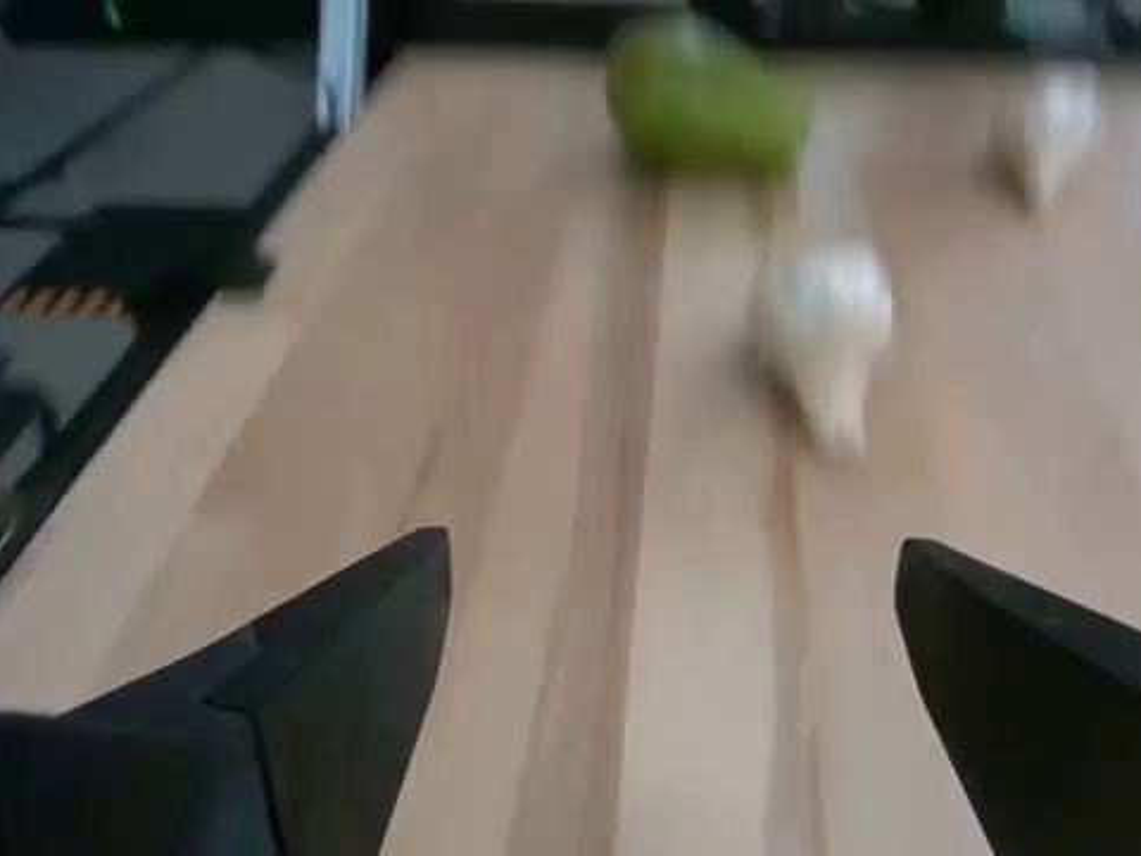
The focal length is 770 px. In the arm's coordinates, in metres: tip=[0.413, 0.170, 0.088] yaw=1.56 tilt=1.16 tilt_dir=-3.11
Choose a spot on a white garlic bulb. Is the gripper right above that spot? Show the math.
White garlic bulb: at (821, 312)
Where the gripper would land: (692, 809)
Gap right in the picture ≈ 0.053 m
Gap up in the picture ≈ 0.147 m
Picture right, in the arm's axes = (cos(yaw), sin(yaw)) = (cos(1.56), sin(1.56)) = (0.011, 1.000)
Picture up, in the arm's axes = (-sin(yaw), cos(yaw)) = (-1.000, 0.011)
Move = gap right × picture right + gap up × picture up = 0.053 × (0.011, 1.000) + 0.147 × (-1.000, 0.011) = (-0.146, 0.055) m
New position = tip + move = (0.413, 0.170) + (-0.146, 0.055) = (0.267, 0.225) m
Distance to move = √((-0.146)² + 0.055²) = 0.156 m
Lined up (within 0.02 m)? 0.156 ≥ 0.02, so no
